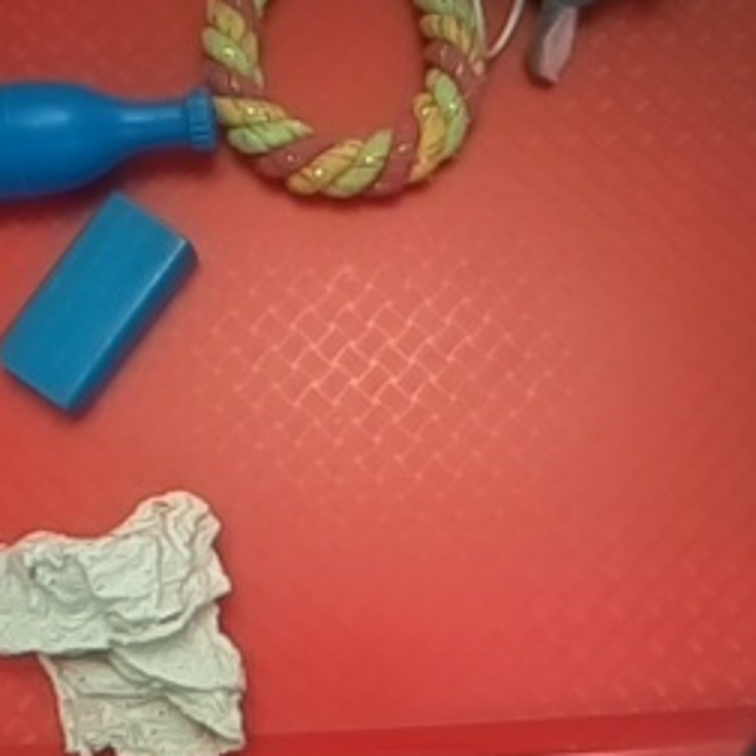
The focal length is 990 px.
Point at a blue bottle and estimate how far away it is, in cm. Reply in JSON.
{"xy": [4, 139], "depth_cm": 25.9}
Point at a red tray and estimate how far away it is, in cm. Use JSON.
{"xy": [724, 445], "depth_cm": 27.7}
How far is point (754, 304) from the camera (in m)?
0.28
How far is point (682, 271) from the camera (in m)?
0.28
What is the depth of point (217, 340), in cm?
27.5
